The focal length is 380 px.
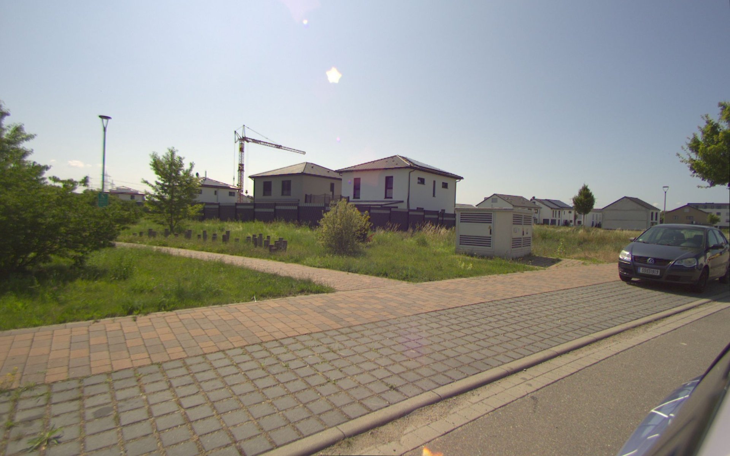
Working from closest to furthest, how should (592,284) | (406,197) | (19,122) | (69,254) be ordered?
(69,254)
(592,284)
(19,122)
(406,197)

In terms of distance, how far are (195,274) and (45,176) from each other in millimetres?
4116

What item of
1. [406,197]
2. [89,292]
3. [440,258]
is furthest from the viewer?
[406,197]

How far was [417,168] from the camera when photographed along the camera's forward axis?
3816 cm

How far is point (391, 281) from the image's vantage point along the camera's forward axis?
8078 mm

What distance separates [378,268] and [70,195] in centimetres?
650

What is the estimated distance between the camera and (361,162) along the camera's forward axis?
42.6 m

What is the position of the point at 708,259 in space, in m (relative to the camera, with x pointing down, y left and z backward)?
(0.77, -7.81, -8.45)

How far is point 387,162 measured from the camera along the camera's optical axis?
131 feet

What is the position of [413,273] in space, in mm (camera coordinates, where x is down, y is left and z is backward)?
(1080, -1211, -8606)

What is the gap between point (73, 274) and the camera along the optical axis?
22.6 ft

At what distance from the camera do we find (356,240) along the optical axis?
13.3 meters

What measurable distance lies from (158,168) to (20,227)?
54.7 feet

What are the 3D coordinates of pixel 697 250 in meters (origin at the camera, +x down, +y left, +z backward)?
(0.58, -7.48, -8.36)

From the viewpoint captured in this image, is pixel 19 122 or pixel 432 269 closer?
pixel 432 269

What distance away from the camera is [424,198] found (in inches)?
1548

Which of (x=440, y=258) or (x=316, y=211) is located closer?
(x=440, y=258)

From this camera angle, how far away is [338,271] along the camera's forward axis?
9316mm

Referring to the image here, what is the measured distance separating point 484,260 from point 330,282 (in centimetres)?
568

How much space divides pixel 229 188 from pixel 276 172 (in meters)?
28.2

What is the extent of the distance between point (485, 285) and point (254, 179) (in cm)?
4746

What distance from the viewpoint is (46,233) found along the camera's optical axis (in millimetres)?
6765
